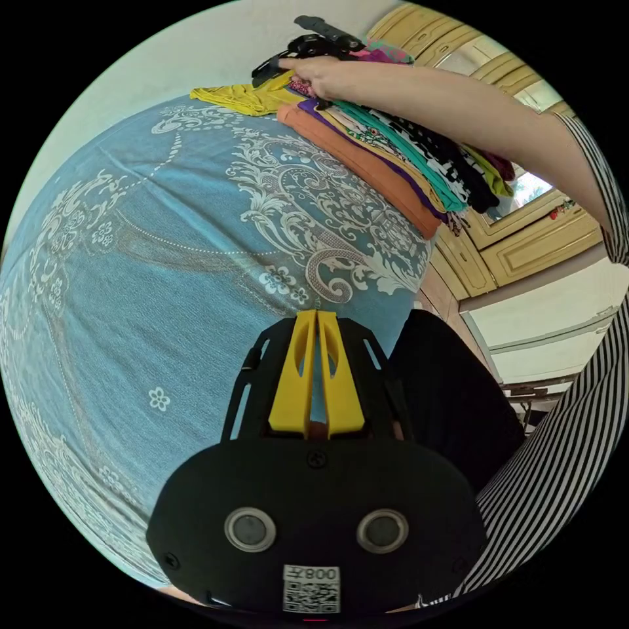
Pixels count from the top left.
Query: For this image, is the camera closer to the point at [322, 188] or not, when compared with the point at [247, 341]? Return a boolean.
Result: false
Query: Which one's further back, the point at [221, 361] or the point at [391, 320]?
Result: the point at [391, 320]
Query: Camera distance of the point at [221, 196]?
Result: 258 mm
